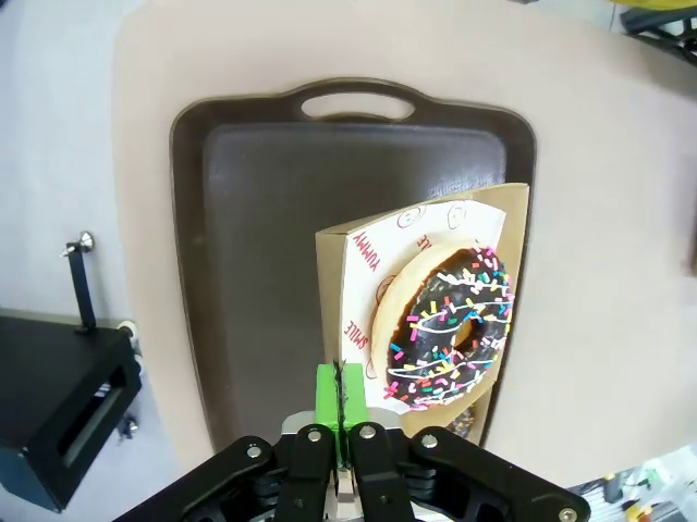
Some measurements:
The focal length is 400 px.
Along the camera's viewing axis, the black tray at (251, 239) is 321 mm out.
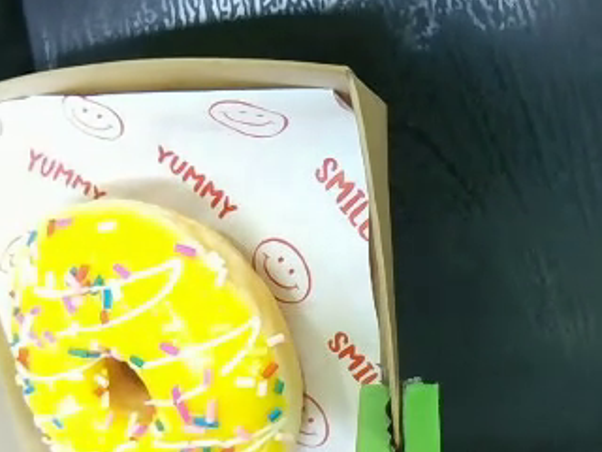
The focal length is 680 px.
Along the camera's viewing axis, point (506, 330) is 224 mm out.
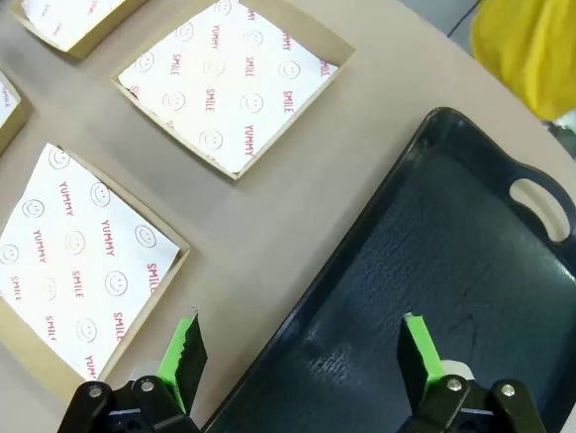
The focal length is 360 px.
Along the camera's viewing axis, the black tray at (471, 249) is 265 mm out.
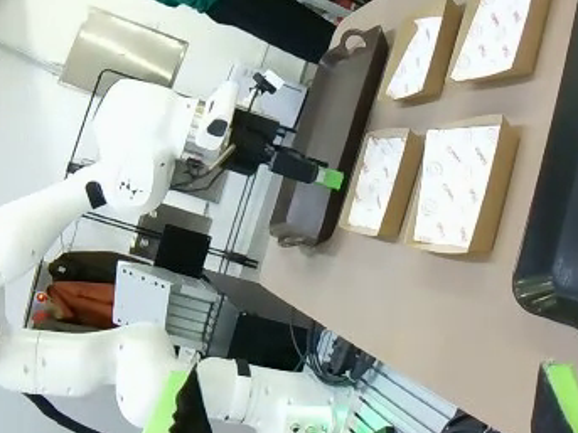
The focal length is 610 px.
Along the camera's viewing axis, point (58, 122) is 3940 mm out.
